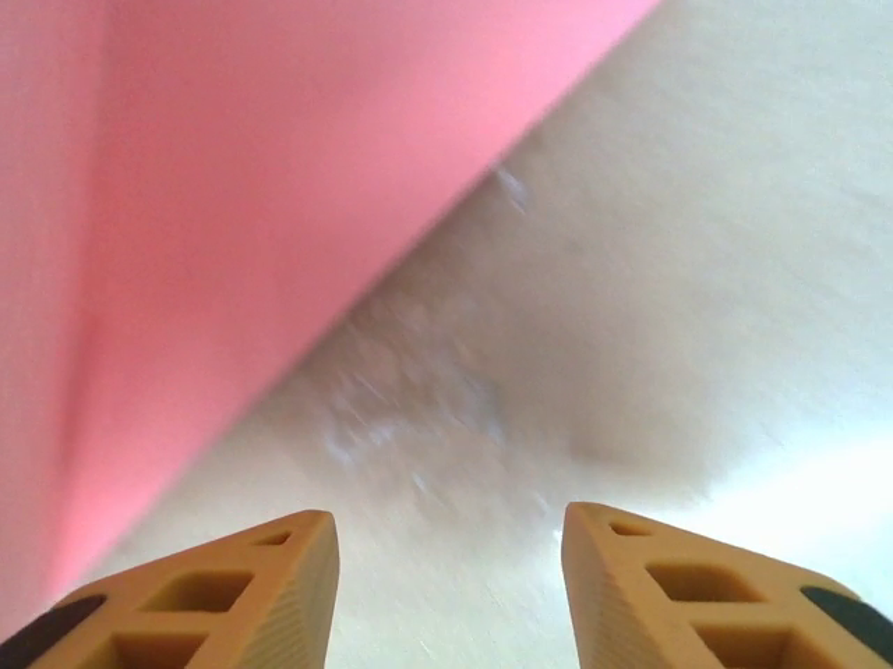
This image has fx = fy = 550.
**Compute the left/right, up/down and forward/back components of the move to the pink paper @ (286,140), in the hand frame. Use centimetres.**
left: 3.2 cm, then up: 5.9 cm, then forward: 4.5 cm

